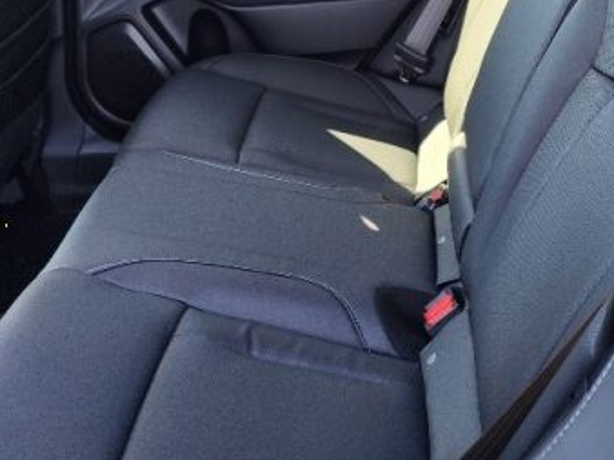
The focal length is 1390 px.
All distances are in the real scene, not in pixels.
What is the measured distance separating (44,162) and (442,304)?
4.23 ft

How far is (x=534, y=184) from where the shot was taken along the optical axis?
1454 mm

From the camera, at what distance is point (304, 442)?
1.37m

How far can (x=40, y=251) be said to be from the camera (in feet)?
8.15

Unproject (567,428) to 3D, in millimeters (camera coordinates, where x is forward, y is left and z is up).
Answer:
(981, -182, -138)

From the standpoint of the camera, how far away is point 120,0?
8.86 feet

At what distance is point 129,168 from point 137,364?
1.87 feet

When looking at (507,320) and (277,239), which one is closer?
(507,320)

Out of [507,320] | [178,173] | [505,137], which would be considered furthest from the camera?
[178,173]

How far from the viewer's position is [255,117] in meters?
2.25

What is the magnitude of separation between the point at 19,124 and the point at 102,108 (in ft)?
1.03

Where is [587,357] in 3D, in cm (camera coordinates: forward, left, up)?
(102, -20, -9)

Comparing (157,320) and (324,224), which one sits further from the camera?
(324,224)

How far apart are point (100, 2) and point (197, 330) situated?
4.29ft

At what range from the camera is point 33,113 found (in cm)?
252

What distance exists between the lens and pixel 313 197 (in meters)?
1.96

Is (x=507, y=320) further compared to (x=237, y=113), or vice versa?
(x=237, y=113)

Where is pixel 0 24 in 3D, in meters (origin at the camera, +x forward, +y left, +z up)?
(2.16, 0.48, 0.32)

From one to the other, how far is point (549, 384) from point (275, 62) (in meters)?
1.59

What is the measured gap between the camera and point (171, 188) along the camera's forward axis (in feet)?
6.28

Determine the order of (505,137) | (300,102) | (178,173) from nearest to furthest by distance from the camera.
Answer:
(505,137) → (178,173) → (300,102)

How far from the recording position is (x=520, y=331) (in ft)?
4.30

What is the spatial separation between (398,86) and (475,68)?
586mm
